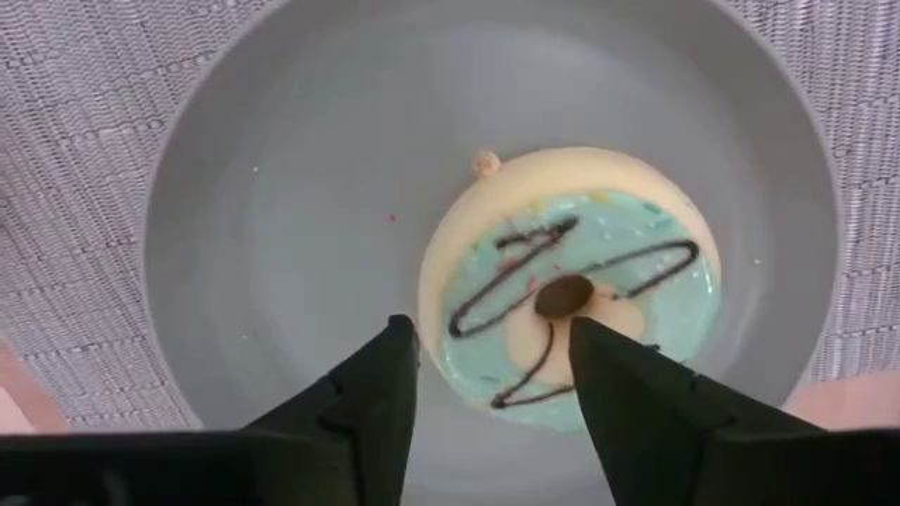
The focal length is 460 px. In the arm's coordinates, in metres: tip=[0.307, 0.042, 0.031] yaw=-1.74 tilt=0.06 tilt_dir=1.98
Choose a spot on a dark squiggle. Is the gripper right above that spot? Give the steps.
Dark squiggle: pixel (551, 234)
Where the gripper would land: (495, 326)
Offset right in the picture ~ 0.012 m
Offset up in the picture ~ 0.024 m
Picture right, in the arm's axes = (cos(yaw), sin(yaw)) = (cos(-1.74), sin(-1.74)) = (-0.168, -0.986)
Picture up, in the arm's axes = (-sin(yaw), cos(yaw)) = (0.986, -0.168)
Move = offset right * picture right + offset up * picture up = 0.012 * (-0.168, -0.986) + 0.024 * (0.986, -0.168) = (0.022, -0.016) m
New position = tip + move = (0.307, 0.042) + (0.022, -0.016) = (0.329, 0.026) m
Distance to move = sqrt(0.022**2 + (-0.016)**2) = 0.027 m
Lined up (within 0.02 m)? 0.027 >= 0.02, so no
